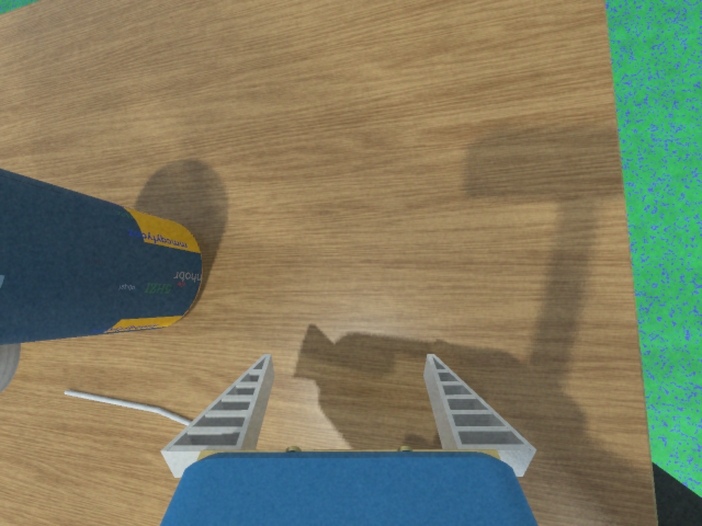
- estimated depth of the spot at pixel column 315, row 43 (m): 0.195
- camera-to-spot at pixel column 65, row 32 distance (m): 0.267
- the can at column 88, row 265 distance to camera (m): 0.127
